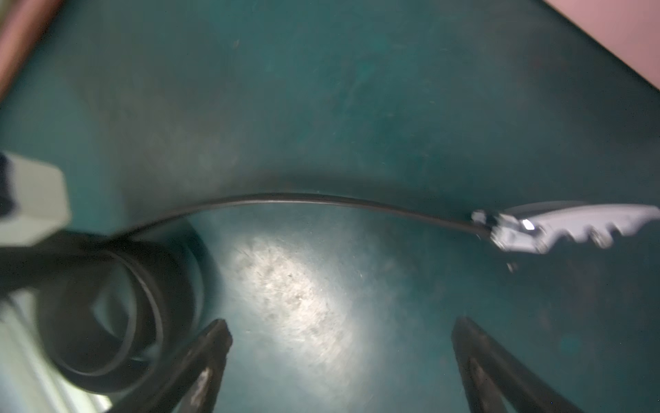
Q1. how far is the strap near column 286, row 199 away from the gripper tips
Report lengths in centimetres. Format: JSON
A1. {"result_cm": 13.1}

